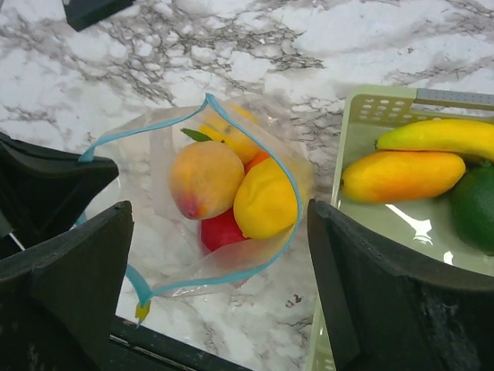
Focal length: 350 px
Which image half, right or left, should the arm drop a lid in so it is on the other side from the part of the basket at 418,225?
Left.
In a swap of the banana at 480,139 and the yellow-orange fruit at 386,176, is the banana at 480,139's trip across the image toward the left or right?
Left.
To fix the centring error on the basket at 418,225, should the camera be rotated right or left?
Right.
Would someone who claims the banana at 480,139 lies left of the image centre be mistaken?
Yes.
